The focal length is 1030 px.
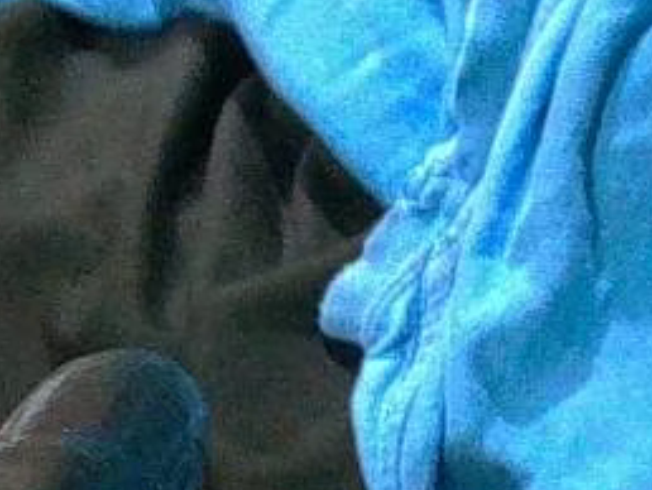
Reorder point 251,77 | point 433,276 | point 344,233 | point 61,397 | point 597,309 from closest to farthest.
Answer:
point 61,397, point 597,309, point 433,276, point 344,233, point 251,77

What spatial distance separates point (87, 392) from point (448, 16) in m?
0.134

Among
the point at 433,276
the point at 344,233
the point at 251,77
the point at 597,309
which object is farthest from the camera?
the point at 251,77

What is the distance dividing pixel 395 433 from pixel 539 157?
5.4 centimetres

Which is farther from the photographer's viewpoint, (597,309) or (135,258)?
(135,258)

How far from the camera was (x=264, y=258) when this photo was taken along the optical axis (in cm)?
22.7

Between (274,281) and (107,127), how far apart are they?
7.2cm

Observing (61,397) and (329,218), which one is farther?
(329,218)

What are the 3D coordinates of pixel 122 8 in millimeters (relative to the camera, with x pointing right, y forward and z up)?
(-50, 275, 59)

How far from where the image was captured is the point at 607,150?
156 millimetres

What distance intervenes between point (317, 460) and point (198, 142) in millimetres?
93

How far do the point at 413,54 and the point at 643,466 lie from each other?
97 mm

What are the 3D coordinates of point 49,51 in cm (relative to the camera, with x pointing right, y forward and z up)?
(-6.9, 27.8, 4.8)

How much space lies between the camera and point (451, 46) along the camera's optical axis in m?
0.201

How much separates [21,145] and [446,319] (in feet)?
0.442

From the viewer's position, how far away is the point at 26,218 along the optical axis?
251mm

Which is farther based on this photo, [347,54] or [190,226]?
[190,226]

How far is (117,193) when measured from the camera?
0.811 ft

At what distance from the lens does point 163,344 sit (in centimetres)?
22.3

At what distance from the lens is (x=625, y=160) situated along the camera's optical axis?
0.154 metres

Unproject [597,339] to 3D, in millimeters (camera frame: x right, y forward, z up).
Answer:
(43, 157, -15)

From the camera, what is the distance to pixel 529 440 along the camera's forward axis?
6.29 inches

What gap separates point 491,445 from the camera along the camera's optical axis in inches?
6.46
